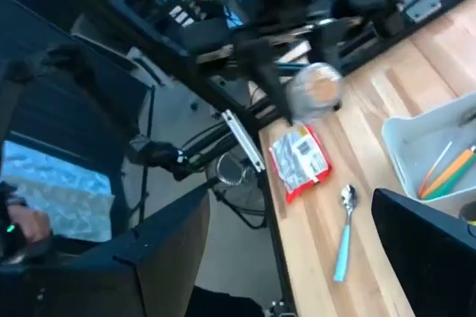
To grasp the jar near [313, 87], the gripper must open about 0.048 m.
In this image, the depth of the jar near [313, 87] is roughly 0.219 m.
